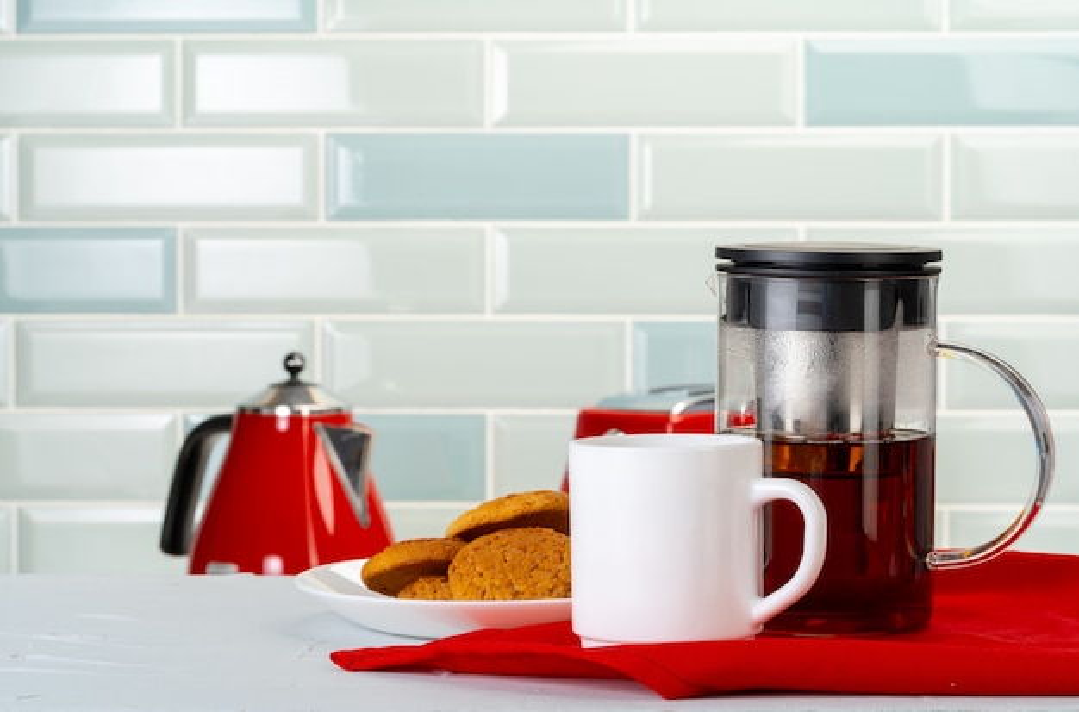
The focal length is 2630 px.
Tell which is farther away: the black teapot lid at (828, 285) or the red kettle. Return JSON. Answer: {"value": "red kettle"}
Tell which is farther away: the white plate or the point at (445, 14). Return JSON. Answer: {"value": "point at (445, 14)"}
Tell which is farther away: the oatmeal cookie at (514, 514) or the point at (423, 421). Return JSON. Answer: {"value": "point at (423, 421)"}
